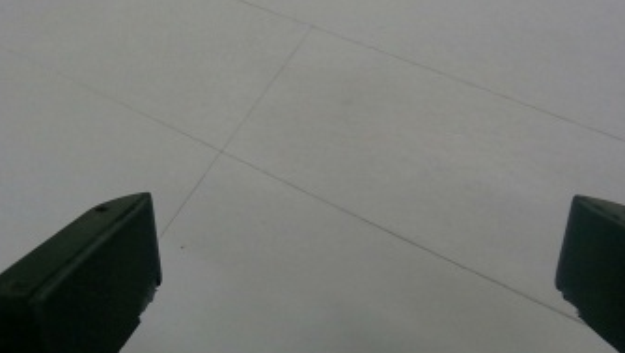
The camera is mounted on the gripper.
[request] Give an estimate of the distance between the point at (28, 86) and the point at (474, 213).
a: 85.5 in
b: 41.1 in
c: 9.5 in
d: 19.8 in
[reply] c
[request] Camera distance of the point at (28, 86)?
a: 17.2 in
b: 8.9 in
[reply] b
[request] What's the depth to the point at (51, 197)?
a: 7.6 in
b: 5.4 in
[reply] a
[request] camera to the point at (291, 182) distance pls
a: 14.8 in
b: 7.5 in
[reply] b
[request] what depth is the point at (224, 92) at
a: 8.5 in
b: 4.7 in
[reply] a
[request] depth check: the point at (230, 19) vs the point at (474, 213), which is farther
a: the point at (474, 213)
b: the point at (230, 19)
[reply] b
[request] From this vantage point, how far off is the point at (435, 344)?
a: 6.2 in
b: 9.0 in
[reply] a
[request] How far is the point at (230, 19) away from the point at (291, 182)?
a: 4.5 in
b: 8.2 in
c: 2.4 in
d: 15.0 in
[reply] a
